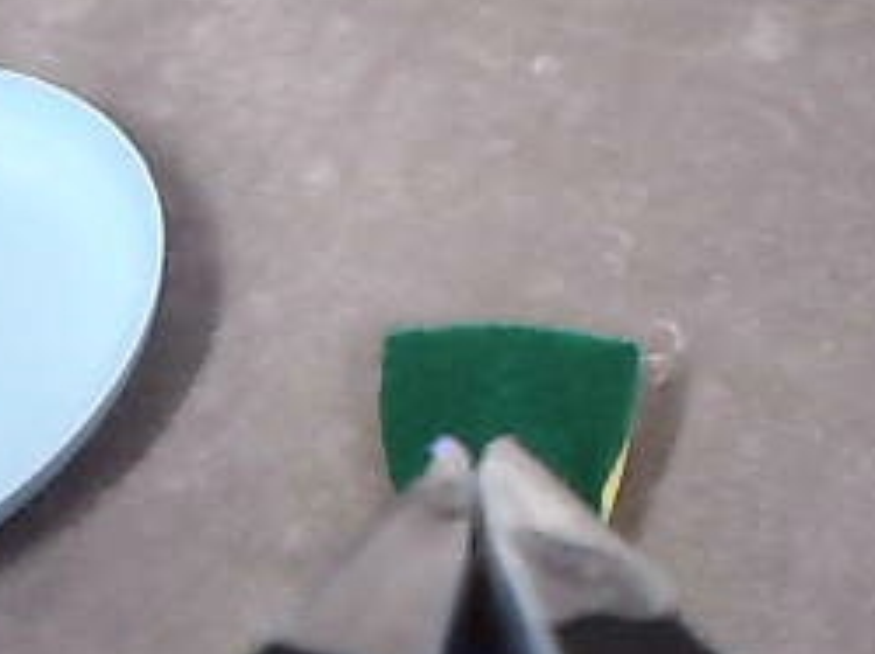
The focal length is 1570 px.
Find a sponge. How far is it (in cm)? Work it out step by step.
Position in the image: (558, 389)
Edges: (383, 395), (633, 429)
Apparent size = √((633 − 383)² + (429 − 395)²) = 252 px
True size ≈ 6.4 cm
Distance from the camera = focal length × true size ÷ apparent size = 1570 × 6.4 ÷ 252 = 39.9 cm
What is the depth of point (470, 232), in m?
0.482
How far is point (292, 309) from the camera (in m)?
0.468
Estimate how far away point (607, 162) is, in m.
0.498
